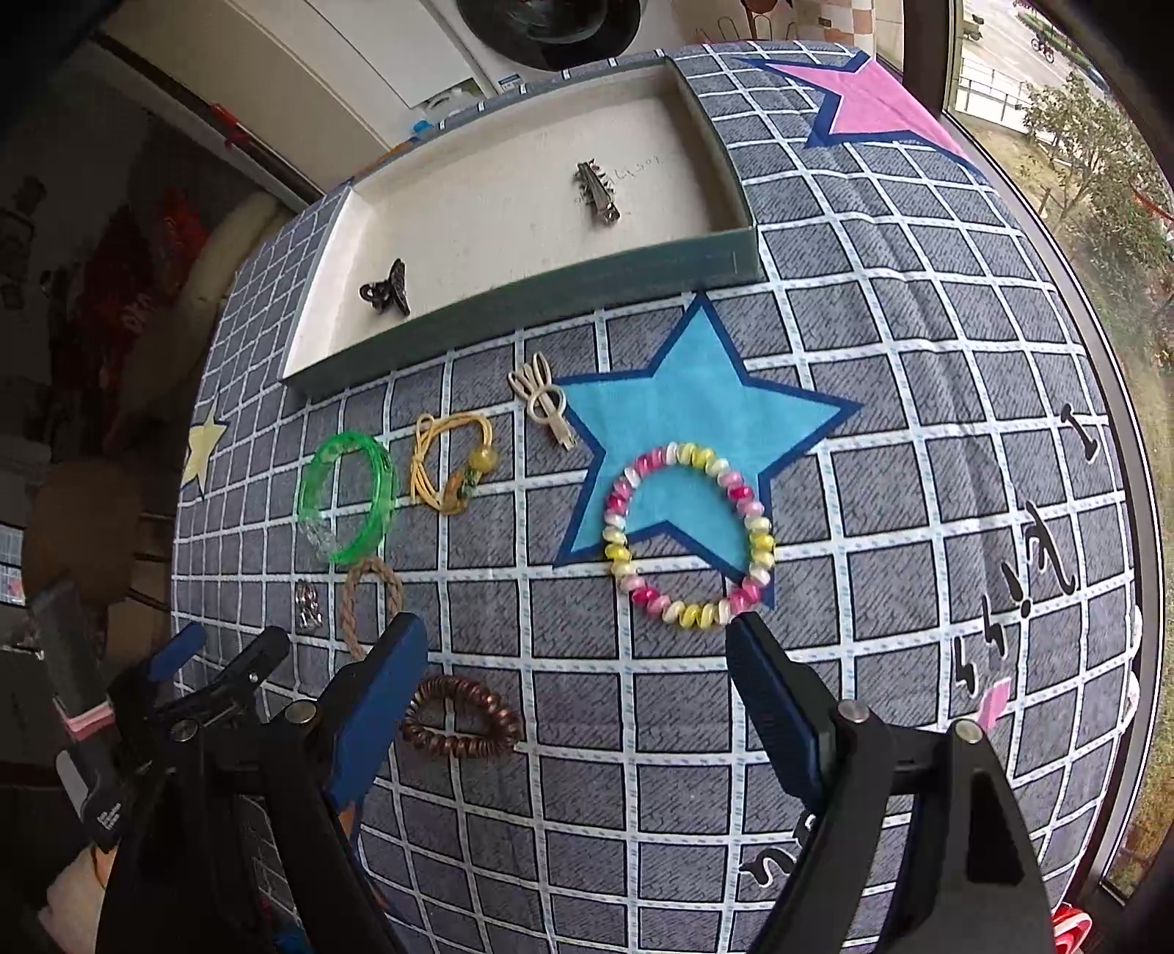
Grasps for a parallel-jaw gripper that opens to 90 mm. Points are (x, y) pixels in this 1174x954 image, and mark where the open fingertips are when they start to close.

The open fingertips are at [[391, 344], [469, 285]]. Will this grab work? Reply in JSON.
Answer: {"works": false, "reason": "misses"}

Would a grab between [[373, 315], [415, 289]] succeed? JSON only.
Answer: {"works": true}

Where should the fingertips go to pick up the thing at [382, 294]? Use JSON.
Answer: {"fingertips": [[369, 311], [420, 280]]}

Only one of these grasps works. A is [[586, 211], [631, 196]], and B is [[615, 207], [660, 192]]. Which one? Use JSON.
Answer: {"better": "A", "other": "finger_hits_object"}

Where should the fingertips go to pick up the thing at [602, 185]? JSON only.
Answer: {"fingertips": [[584, 207], [629, 192]]}

